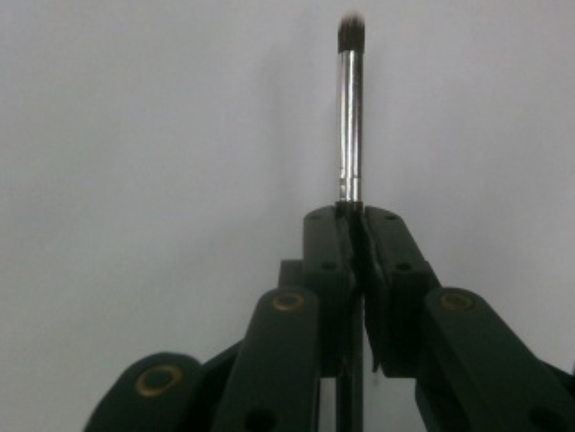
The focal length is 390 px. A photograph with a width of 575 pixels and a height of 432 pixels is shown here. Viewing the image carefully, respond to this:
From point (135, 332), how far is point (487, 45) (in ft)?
0.560

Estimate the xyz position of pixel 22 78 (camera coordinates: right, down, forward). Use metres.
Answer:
(-0.086, -0.045, 0.131)

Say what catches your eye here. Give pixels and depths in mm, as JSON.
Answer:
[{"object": "white bench", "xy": [110, 135], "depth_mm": 130}, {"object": "brush", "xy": [349, 108], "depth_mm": 94}]

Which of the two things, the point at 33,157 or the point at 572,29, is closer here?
the point at 33,157

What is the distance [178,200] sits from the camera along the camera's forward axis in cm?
12.9

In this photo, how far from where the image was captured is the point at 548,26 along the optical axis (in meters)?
0.163

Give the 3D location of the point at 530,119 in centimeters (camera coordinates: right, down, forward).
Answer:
(9.9, -3.9, 15.1)

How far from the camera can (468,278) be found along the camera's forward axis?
0.135 meters

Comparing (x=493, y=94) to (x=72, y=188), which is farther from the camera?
(x=493, y=94)

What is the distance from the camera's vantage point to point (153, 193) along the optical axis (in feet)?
0.420

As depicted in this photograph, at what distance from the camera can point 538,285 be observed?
0.450ft

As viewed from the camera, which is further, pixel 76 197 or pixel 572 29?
pixel 572 29

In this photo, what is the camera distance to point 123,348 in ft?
0.386

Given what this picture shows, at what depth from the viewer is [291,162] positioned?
13.6 centimetres

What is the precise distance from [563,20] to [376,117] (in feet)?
0.343

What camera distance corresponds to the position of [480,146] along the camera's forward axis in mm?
146

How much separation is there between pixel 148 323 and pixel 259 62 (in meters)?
0.096

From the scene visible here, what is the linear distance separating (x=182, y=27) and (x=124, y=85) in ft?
0.098
